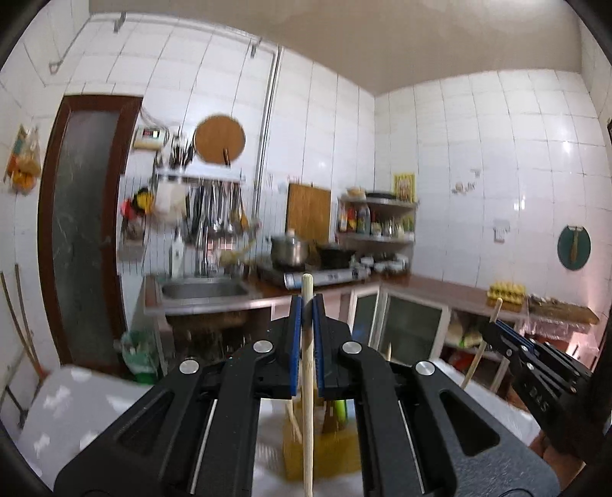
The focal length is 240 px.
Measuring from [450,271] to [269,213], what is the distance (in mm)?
1585

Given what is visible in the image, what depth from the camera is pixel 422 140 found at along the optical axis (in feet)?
6.374

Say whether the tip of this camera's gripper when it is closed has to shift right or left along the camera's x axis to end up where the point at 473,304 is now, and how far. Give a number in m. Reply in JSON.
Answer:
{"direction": "right", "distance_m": 1.015}

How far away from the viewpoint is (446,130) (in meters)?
1.723

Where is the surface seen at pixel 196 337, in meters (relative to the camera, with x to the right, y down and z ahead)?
(-0.708, 0.605, 1.331)

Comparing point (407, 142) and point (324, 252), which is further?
point (407, 142)

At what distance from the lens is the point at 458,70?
140.8 centimetres

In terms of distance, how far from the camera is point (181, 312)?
0.845 m

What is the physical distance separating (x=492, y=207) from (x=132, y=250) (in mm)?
2588

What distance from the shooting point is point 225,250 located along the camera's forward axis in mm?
1490

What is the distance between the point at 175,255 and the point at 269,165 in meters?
0.917

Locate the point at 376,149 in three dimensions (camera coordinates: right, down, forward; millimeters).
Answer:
(773, -1037, 2390)

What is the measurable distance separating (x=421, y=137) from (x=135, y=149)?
2.372 meters

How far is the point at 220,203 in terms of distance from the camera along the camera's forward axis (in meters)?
1.408

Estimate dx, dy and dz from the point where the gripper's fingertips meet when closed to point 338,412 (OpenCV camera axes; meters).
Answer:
(0.046, 0.201, 0.136)

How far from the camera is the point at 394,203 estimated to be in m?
1.944

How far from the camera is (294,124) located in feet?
5.766

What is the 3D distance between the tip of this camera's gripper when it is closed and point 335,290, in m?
1.286

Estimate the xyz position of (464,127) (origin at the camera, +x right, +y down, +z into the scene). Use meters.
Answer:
(1.420, -1.042, 1.571)

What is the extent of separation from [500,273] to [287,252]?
1654 mm

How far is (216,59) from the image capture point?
1.265 metres

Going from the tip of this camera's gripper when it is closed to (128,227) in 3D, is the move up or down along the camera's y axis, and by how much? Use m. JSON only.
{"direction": "up", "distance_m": 0.122}

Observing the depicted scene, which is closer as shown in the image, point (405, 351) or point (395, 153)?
point (405, 351)

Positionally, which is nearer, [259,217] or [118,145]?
[118,145]

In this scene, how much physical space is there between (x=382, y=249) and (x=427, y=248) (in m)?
0.487
